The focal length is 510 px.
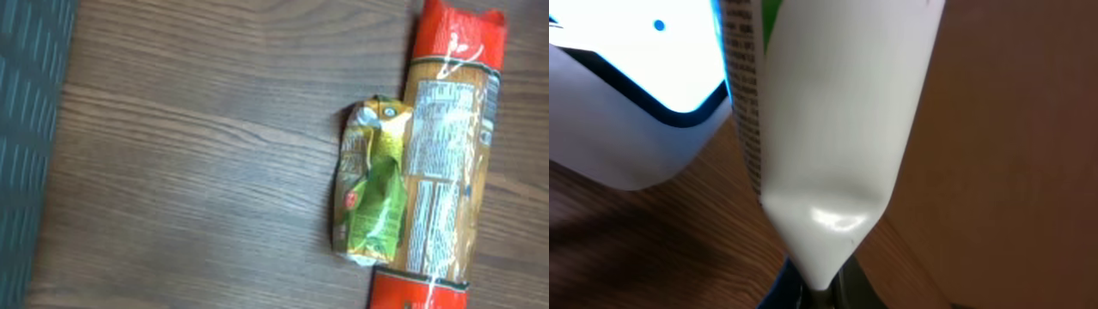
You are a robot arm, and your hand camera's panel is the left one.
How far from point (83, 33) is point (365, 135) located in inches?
9.87

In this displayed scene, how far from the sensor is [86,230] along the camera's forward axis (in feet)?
1.340

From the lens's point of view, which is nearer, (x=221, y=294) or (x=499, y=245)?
(x=221, y=294)

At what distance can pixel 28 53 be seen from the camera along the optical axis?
281 millimetres

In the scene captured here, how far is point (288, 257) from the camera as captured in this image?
428 mm

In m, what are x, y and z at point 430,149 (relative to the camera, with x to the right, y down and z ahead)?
(0.127, -0.004, 0.416)

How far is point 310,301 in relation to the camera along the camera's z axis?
0.427 metres

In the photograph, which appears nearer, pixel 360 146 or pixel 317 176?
pixel 360 146

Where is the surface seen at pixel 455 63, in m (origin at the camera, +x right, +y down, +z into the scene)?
(0.148, -0.075, 0.421)

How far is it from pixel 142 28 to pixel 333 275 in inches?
10.52

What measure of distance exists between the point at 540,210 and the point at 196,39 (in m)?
0.344

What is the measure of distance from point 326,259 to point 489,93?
194 mm

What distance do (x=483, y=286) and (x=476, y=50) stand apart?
20.5 centimetres

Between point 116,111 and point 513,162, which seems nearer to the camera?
point 116,111

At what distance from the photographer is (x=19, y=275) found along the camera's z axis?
1.127 feet

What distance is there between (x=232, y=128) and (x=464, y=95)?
0.193 metres

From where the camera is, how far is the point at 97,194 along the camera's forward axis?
41.2 cm

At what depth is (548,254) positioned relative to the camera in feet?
1.506

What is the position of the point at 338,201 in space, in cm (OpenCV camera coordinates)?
(5.1, 3.8, 41.2)

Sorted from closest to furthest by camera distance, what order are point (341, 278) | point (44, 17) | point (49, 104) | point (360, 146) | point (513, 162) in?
point (44, 17)
point (49, 104)
point (360, 146)
point (341, 278)
point (513, 162)

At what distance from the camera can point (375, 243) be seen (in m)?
0.379

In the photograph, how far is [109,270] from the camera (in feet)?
1.338

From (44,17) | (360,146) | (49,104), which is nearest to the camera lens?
(44,17)
